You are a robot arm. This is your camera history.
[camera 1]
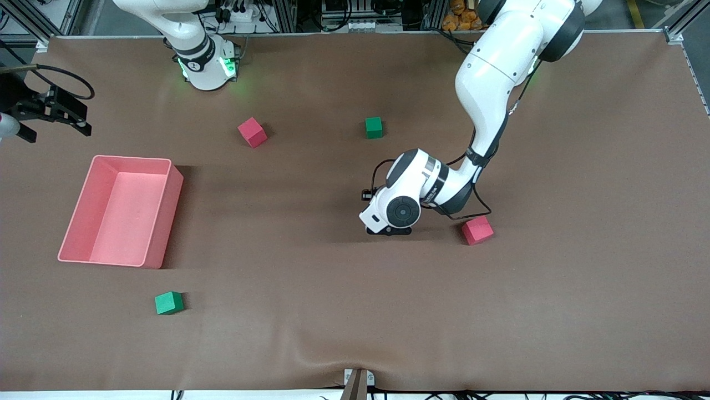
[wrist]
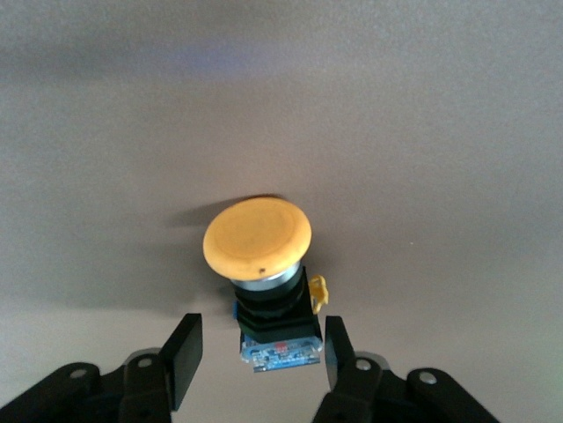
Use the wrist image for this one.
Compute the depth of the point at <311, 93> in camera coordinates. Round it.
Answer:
11 cm
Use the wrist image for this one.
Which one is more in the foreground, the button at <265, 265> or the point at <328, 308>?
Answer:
the button at <265, 265>
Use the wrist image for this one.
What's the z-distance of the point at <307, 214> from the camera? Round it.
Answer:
14 cm
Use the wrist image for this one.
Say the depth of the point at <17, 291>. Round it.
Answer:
15 cm
